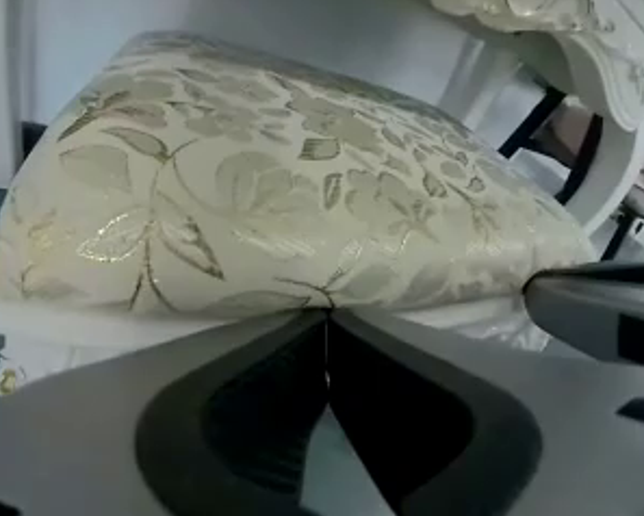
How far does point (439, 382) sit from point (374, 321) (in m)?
0.04

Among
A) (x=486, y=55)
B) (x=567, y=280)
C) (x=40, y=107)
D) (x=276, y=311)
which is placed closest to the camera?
(x=276, y=311)

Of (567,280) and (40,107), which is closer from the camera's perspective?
(567,280)

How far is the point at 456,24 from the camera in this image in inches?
22.67

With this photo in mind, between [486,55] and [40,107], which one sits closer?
[40,107]

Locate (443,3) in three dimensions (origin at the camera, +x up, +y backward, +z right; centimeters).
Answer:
(15.9, -16.0, 8.1)

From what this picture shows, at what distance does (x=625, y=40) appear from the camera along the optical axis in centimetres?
19.6

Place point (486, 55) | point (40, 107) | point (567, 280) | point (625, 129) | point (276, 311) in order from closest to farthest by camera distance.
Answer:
point (276, 311), point (567, 280), point (625, 129), point (40, 107), point (486, 55)

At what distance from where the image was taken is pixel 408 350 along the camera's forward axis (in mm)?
88

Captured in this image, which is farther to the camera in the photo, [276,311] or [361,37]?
[361,37]

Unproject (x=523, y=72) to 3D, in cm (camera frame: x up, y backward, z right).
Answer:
(38.8, -58.1, 46.2)

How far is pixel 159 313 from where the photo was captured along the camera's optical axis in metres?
0.10

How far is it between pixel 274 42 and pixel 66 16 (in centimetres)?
37.8

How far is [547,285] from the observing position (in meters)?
0.15

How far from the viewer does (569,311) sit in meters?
0.14

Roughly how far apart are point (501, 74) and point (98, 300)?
77.8 cm

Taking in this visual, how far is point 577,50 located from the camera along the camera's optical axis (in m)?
0.21

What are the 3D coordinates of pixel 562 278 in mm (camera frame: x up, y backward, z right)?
(-17, -151, 122)

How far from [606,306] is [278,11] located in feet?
2.00

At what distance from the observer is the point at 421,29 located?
0.57m

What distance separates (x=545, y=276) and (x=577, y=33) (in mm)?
217

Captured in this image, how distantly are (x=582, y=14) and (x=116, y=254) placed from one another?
1.125 ft

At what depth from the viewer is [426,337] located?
9.5 cm
